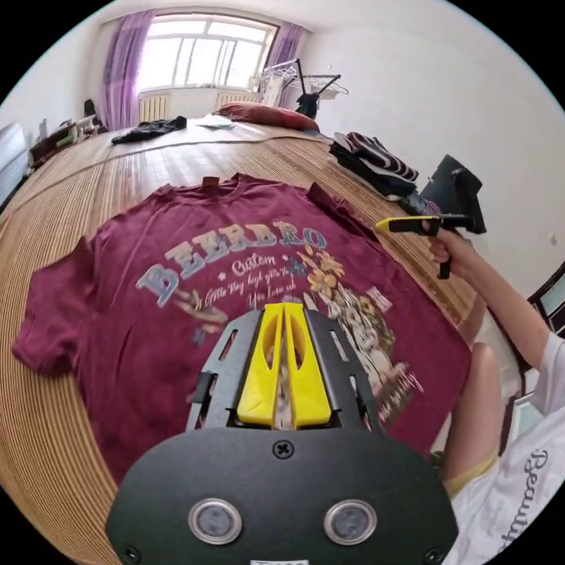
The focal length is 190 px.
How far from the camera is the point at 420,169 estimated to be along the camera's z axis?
203.4 cm

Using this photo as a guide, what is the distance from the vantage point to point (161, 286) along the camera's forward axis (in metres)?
0.27

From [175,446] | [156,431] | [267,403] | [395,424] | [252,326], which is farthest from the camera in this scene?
[395,424]

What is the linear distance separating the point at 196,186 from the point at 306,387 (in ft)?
1.77

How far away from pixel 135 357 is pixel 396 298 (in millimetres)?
500

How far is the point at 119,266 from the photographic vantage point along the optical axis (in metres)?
0.26

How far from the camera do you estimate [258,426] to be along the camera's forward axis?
0.06 metres

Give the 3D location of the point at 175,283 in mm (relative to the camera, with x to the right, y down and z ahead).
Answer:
(-171, -2, 279)

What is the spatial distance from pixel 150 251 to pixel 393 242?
60.8 cm

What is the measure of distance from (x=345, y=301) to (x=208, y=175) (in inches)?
20.64

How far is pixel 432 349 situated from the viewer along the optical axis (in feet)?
1.09

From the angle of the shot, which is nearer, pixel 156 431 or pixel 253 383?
pixel 253 383

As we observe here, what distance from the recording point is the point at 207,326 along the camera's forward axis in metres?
0.26

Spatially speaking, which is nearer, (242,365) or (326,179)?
(242,365)

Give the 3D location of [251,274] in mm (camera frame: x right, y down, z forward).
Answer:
(-53, -14, 329)

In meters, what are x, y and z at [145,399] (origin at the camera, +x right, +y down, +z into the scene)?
(-0.174, 0.141, 0.172)

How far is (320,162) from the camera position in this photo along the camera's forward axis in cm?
77.4

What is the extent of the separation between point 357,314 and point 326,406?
30.7 centimetres

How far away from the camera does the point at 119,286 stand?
0.804 ft

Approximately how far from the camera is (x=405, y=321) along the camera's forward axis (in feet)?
1.18

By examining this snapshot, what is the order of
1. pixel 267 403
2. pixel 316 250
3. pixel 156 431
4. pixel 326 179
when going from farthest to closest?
pixel 326 179 > pixel 316 250 > pixel 156 431 > pixel 267 403

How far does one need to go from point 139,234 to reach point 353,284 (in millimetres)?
450
